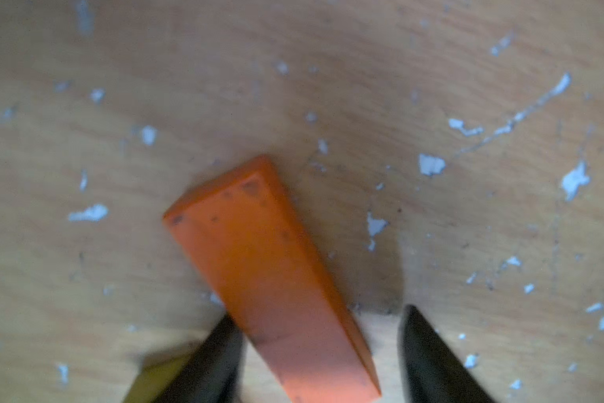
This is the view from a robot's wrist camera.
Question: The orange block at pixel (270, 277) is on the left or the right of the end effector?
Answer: left

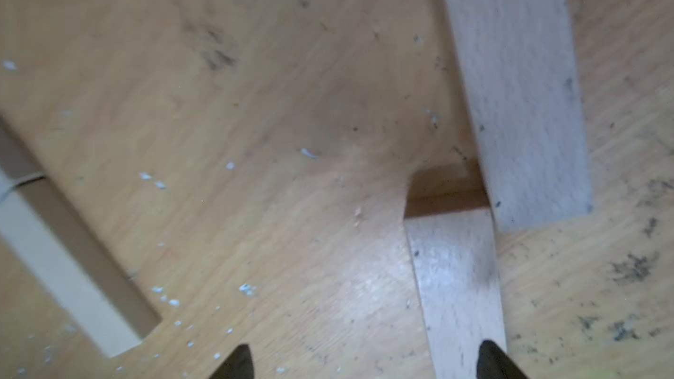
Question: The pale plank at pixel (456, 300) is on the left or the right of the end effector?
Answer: right

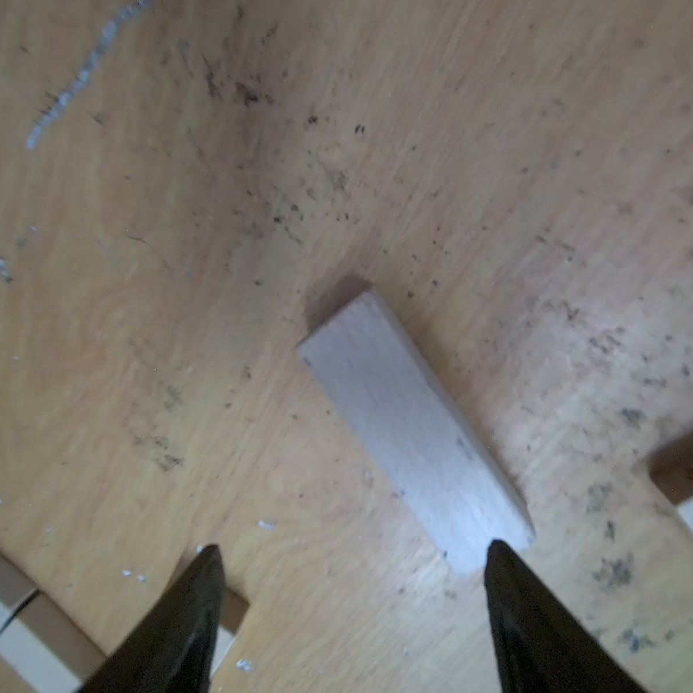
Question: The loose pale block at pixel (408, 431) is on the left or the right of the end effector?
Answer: right

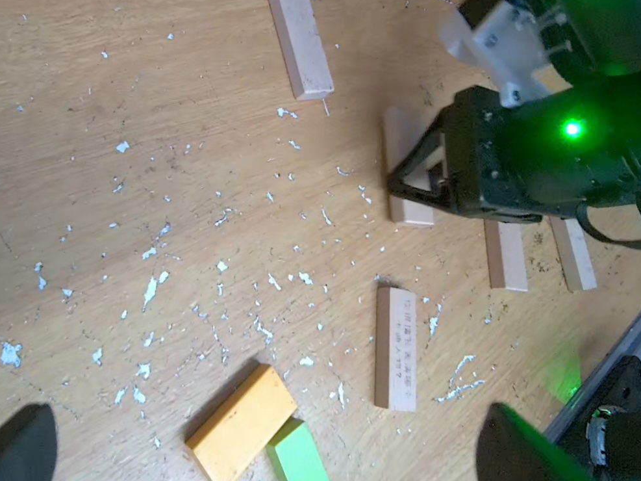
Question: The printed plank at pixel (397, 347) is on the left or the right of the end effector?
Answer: right

